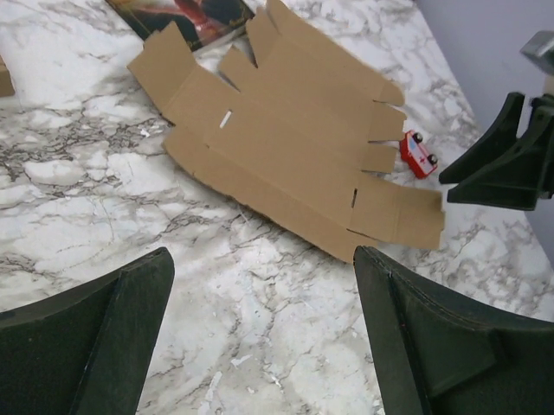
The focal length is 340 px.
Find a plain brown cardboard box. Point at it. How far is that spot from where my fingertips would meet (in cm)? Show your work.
Where the fingertips would meet: pixel (263, 254), depth ≈ 14.9 cm
Plain brown cardboard box: pixel (278, 142), depth ≈ 39.5 cm
Forward = object depth − fingertip depth = 39.5 − 14.9 = 24.6 cm
Right of the fingertips ≈ 0.5 cm
Down from the fingertips ≈ -10.0 cm
Total distance = √(forward² + right² + down²) = √(24.6² + 0.5² + (-10.0)²) = 26.6 cm
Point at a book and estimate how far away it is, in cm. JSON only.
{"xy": [209, 23], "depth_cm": 39.2}
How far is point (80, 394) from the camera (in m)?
0.08
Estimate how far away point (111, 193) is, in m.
0.28
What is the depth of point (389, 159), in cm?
46.3
